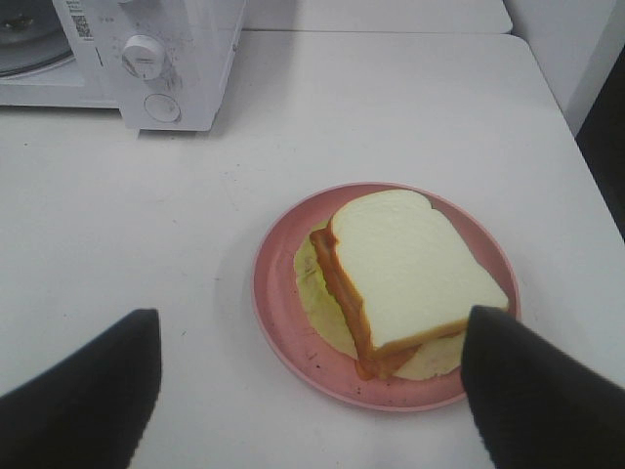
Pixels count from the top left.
In this image, how far are the gripper's fingertips from the pink plate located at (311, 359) in inches? Answer in a sentence.

Distance is 10.3 inches.

In this image, how far are the gripper's fingertips from the microwave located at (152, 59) in inches? Answer in a sentence.

Distance is 15.7 inches.

In this image, how far are the gripper's fingertips from the round button located at (161, 106) in inches? Answer in a sentence.

Distance is 17.3 inches.

